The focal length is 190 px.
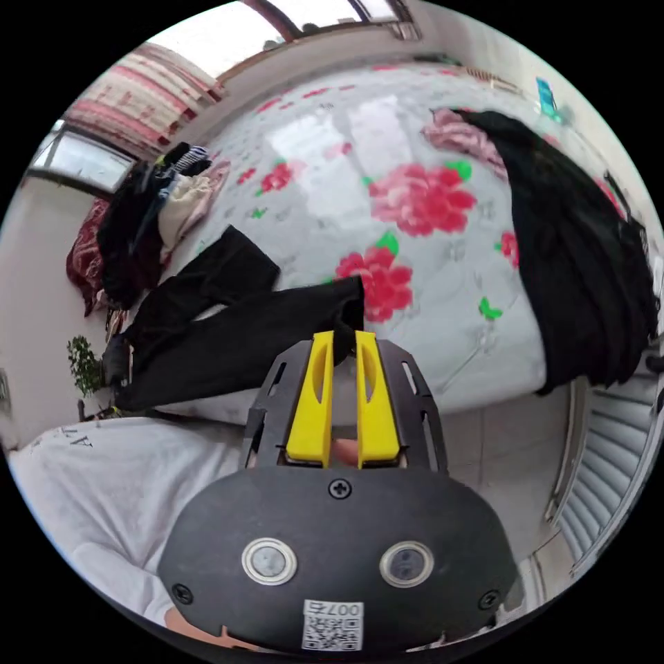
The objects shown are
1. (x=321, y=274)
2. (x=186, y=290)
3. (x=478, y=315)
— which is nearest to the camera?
(x=478, y=315)

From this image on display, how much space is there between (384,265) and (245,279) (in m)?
0.317

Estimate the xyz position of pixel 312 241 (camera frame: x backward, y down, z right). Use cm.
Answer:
(-39.0, -21.1, -4.8)

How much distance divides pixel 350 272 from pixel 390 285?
81mm

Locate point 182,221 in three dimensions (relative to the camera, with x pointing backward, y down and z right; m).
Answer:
(-0.570, -0.483, -0.627)

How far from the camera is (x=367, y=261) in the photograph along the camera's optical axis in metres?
0.342

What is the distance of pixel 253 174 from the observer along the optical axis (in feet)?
1.705

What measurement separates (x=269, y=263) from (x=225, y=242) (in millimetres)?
210

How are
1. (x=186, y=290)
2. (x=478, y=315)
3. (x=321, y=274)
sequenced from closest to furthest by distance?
(x=478, y=315)
(x=321, y=274)
(x=186, y=290)

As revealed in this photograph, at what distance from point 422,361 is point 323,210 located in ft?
1.261

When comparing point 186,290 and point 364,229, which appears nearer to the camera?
point 364,229

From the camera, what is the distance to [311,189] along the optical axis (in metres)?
0.413

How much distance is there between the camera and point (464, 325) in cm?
27.0

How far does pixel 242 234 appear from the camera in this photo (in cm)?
45.0

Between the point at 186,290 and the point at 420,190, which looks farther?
the point at 186,290

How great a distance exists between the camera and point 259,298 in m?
0.383

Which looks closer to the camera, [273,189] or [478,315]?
[478,315]

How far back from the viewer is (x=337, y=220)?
1.228ft

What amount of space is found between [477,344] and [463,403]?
0.320 ft

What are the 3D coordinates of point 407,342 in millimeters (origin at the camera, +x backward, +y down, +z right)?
(-302, 7, 119)

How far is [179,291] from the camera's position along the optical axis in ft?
1.824

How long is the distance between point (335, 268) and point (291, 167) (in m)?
0.426

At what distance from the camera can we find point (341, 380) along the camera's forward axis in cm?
33.3
